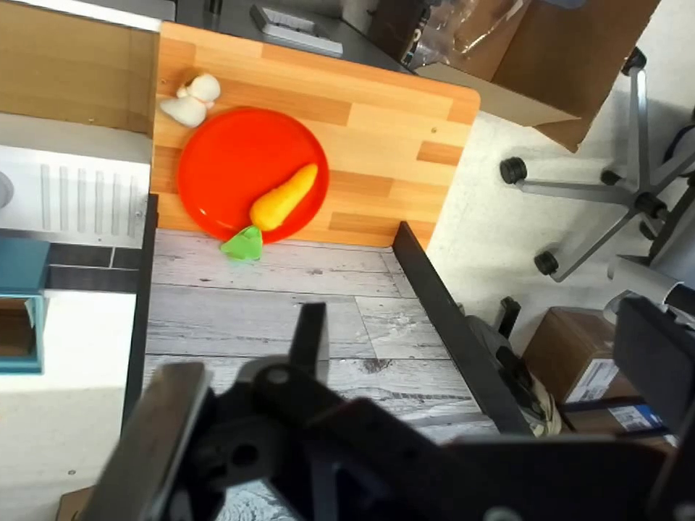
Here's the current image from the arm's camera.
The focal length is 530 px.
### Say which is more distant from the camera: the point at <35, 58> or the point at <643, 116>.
point at <643, 116>

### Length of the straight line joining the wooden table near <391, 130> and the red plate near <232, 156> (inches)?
8.0

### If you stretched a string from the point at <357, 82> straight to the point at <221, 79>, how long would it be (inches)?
6.2

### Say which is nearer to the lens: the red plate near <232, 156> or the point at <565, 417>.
red plate near <232, 156>

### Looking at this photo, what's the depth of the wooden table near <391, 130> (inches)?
26.9

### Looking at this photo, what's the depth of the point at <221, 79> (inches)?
24.1

